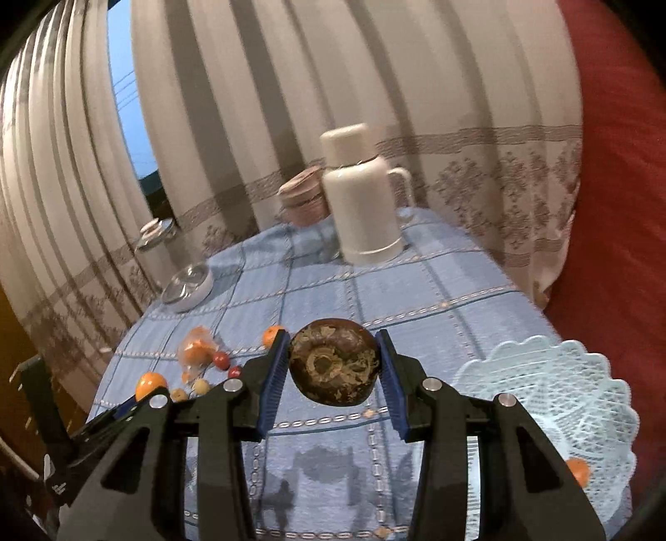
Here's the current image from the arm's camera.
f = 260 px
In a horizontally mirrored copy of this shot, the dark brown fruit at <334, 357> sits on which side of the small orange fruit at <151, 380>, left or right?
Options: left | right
left

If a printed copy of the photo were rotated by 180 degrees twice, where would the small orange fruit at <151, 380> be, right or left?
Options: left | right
left

